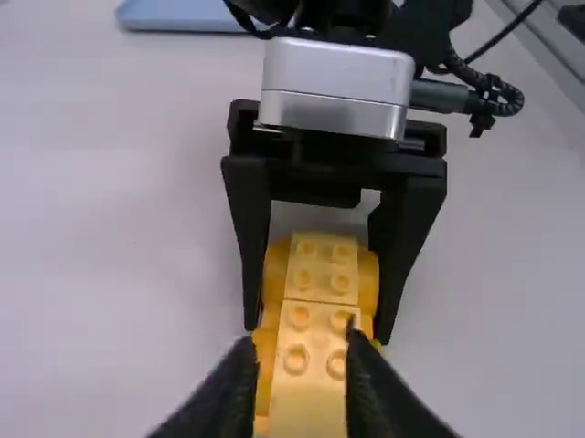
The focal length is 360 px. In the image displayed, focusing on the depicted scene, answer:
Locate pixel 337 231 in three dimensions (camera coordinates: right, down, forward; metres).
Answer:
(0.024, 0.006, 0.227)

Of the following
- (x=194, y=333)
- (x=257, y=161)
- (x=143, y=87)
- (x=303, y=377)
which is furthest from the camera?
(x=143, y=87)

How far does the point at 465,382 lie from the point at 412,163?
10.7 centimetres

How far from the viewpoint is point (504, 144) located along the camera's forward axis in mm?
294

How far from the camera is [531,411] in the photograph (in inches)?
6.31

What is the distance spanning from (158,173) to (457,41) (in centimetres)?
38.7

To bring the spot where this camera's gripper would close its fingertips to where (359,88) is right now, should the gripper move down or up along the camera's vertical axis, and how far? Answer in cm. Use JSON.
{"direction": "up", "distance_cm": 7.0}

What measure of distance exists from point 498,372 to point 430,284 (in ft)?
0.177

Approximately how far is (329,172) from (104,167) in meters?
0.189

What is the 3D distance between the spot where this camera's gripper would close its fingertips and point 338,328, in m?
0.049

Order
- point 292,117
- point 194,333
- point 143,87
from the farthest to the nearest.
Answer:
point 143,87 > point 194,333 > point 292,117

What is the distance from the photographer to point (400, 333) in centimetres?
18.3

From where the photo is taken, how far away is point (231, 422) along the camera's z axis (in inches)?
2.51

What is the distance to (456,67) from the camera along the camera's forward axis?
0.469ft

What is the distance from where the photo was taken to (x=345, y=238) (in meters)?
0.173

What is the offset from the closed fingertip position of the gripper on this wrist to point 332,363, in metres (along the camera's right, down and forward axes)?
(0.011, 0.017, 0.035)

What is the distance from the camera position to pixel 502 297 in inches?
7.83

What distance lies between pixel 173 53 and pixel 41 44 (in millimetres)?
149

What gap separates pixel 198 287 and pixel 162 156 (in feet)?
0.405

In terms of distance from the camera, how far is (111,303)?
0.620ft

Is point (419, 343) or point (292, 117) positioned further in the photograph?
point (419, 343)

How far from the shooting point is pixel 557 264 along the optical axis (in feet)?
0.707

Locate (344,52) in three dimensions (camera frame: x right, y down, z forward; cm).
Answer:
(1.1, -4.5, 9.3)

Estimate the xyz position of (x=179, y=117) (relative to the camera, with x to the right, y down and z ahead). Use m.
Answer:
(-0.104, -0.090, 0.305)

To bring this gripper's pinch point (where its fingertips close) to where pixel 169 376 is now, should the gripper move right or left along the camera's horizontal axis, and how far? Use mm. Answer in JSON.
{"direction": "left", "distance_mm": 62}

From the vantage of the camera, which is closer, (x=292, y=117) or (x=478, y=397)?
(x=292, y=117)

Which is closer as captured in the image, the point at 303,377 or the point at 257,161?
the point at 303,377
